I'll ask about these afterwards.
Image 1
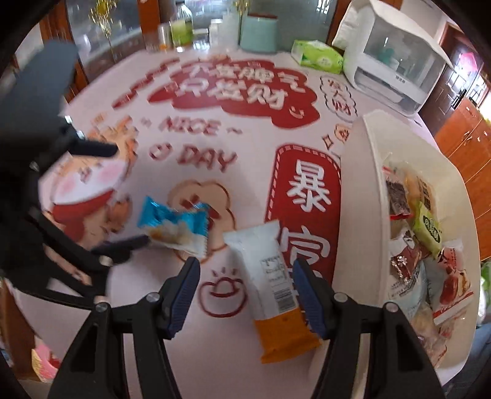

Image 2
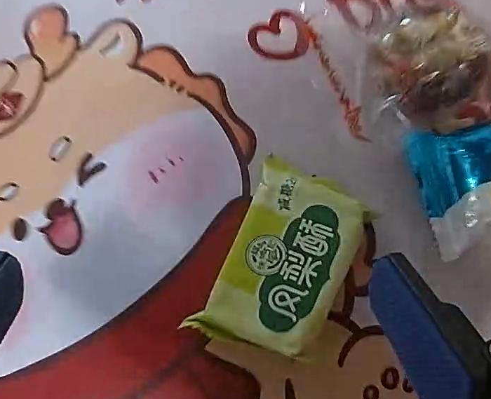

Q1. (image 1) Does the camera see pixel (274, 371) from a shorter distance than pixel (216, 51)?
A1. yes

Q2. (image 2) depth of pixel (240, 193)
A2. The camera is 0.169m from pixel (240, 193).

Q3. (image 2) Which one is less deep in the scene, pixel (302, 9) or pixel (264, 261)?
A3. Pixel (264, 261), by the look of it.

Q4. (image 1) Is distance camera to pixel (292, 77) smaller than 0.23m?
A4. no

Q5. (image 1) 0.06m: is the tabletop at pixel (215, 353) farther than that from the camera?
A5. yes

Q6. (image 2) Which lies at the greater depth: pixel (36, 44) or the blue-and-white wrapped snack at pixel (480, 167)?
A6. Pixel (36, 44) is the farther one.

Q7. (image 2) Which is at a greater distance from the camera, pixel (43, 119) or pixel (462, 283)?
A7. My answer is pixel (43, 119).

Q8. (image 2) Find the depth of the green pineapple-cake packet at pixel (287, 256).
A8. Looks like 0.143m.

